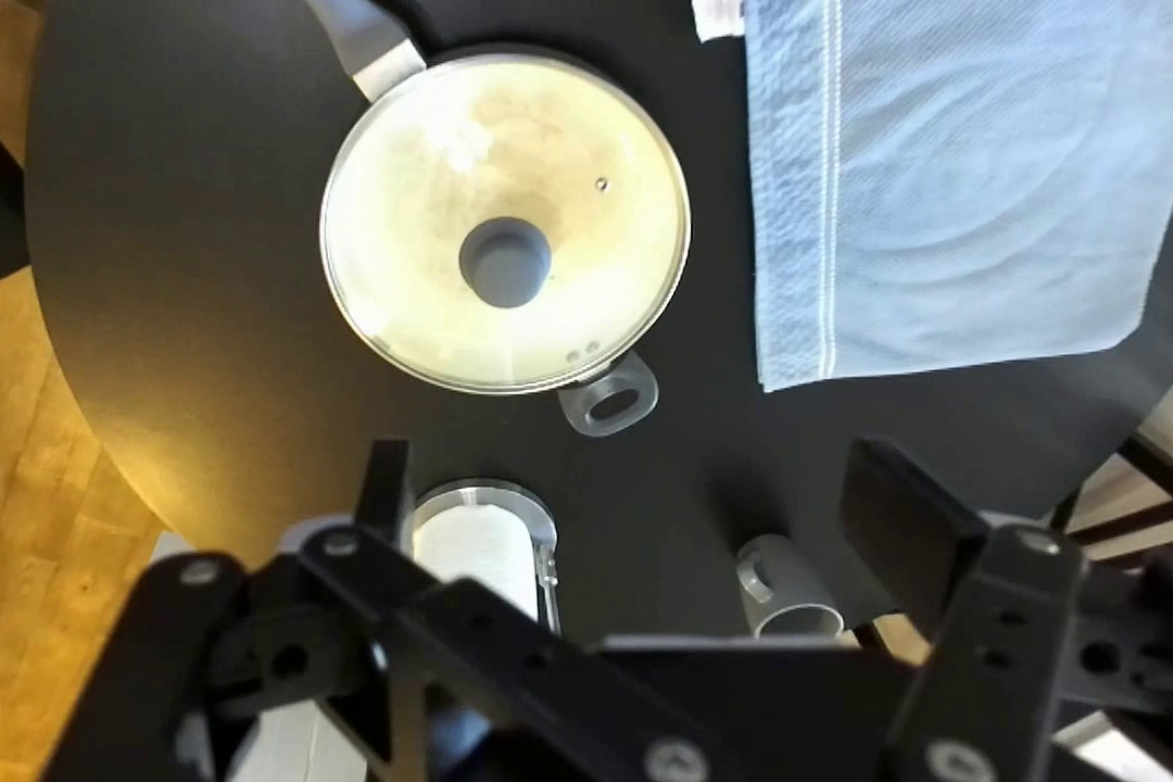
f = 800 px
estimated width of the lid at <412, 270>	26.7 centimeters
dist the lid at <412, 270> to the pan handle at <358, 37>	18.4 centimeters
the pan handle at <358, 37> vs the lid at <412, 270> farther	the lid
